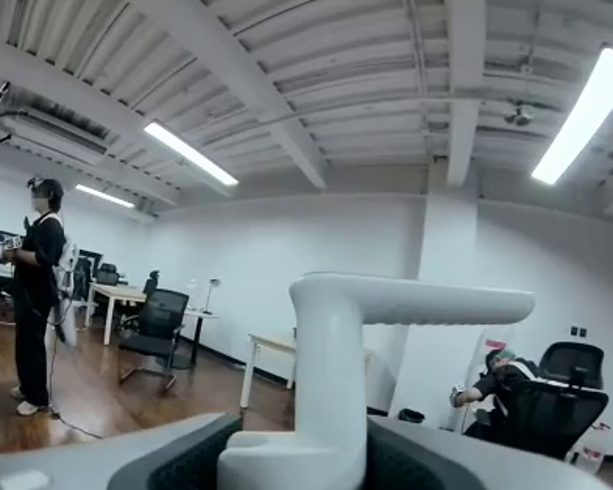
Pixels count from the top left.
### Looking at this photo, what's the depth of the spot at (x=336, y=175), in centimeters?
319.4 cm

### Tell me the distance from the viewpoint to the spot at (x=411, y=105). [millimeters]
1987 mm

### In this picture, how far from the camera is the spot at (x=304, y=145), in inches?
103.8 in

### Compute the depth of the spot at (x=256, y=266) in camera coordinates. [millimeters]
3391 mm

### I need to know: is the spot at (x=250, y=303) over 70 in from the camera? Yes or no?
Yes

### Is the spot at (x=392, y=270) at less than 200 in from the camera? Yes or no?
Yes

